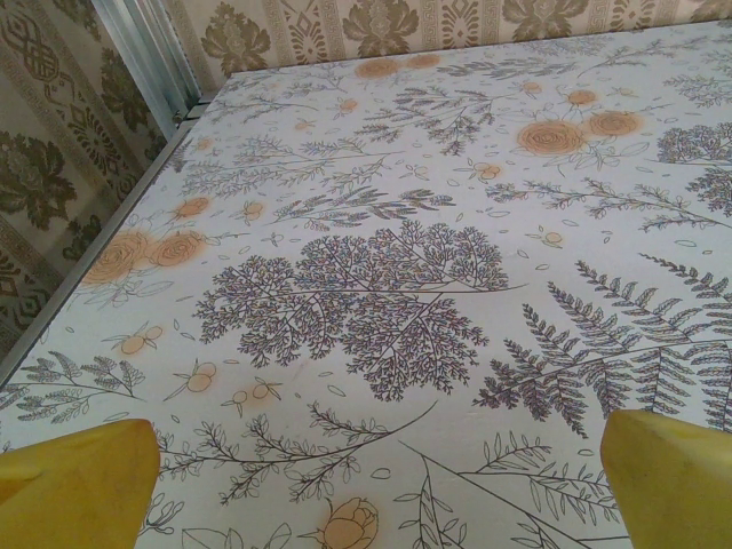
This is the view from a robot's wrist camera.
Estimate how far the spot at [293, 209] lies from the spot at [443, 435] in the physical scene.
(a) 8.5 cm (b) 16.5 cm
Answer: b
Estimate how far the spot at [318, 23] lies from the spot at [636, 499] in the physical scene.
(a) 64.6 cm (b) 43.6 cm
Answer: b
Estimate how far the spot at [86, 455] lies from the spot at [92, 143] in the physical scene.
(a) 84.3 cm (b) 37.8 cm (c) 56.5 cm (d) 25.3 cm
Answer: b
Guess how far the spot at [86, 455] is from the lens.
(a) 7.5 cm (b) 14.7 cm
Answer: a
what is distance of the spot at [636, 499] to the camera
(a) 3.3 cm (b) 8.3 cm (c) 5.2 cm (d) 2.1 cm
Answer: b
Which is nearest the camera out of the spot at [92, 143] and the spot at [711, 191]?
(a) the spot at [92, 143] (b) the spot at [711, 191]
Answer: b
